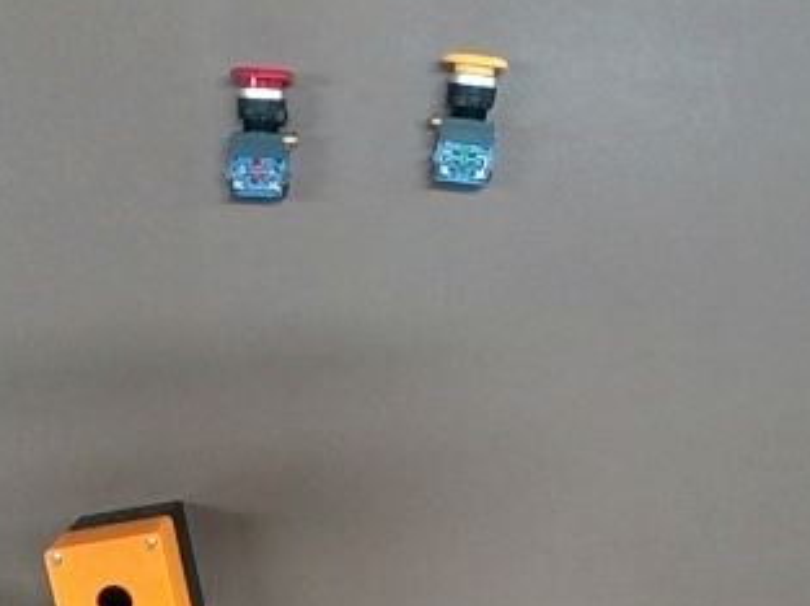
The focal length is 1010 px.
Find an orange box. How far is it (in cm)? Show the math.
Pixel: (122, 578)
Edge pixels: (56, 601), (195, 573)
Size in pixels = sqrt((195 - 56)^2 + (601 - 573)^2) = 142 px
True size ≈ 8.4 cm
Depth = focal length * true size / size in pixels = 1010 * 8.4 / 142 = 59.7 cm
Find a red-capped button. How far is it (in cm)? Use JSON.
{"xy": [257, 78], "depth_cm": 59.3}
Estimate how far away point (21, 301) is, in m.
0.640
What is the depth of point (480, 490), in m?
0.651
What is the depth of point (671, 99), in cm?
61.7
